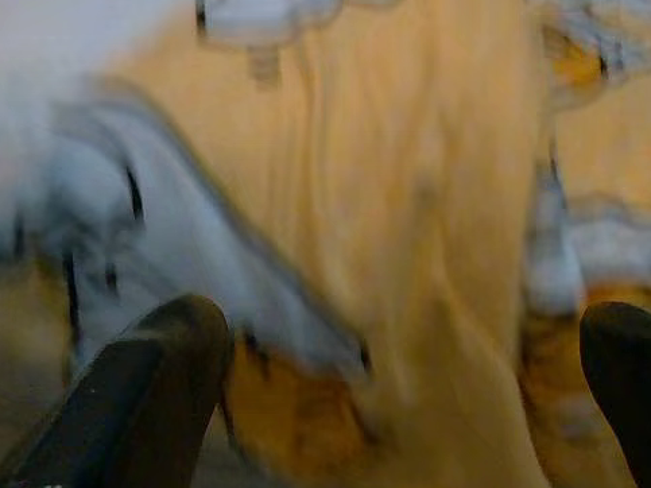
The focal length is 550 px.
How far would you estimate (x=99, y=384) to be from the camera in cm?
6.8

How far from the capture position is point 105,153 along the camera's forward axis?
363 mm

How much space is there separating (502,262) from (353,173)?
0.103 metres

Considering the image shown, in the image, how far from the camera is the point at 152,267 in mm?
358

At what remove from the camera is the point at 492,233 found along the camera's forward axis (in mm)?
304

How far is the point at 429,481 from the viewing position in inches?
16.21

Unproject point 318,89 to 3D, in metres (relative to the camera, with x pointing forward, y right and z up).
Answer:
(0.365, -0.004, 0.101)

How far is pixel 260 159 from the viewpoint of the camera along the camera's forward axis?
0.349 meters

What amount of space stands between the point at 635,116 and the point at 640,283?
14.3cm

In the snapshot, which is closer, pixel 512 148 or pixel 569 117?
pixel 512 148

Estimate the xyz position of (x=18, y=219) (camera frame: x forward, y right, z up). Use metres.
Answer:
(0.365, -0.196, 0.015)

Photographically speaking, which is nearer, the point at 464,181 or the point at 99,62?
the point at 464,181

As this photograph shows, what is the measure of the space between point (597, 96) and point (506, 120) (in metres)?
0.144

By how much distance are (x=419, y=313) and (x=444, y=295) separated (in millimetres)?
19

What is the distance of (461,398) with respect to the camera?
33.4 cm

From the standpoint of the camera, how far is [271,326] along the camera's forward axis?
35.6cm

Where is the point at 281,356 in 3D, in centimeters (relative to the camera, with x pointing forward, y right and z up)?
(36.6, -3.0, -7.6)

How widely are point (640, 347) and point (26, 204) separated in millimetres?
373

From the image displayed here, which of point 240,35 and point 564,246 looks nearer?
point 564,246

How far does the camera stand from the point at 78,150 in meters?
0.365

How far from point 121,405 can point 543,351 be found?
294 millimetres
